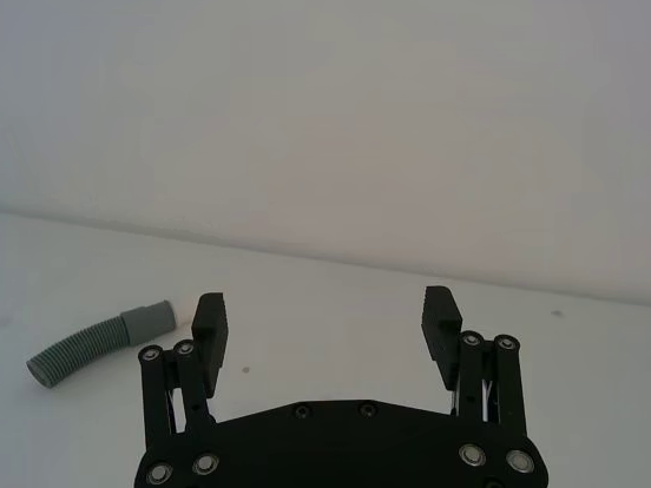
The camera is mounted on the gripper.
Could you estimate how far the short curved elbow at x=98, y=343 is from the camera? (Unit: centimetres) 31.9 cm
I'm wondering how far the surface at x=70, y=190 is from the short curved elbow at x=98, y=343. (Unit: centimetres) 24.7 cm
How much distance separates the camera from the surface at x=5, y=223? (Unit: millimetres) 488 mm
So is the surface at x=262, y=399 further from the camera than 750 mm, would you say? No
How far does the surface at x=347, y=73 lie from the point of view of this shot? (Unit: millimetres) 366 mm
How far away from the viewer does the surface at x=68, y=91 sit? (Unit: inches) 16.8 in
